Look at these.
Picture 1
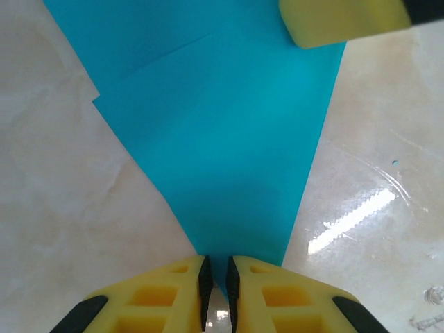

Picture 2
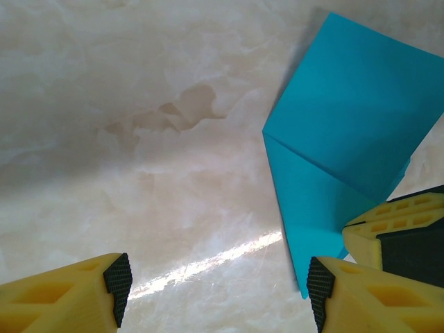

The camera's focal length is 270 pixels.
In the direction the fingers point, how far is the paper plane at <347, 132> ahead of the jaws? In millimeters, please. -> 116 millimetres
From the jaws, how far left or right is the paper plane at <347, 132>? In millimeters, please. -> right 90 millimetres
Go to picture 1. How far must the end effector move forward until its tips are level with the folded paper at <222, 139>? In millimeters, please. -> 13 millimetres
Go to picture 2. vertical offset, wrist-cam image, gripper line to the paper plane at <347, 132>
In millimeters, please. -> up 11 millimetres
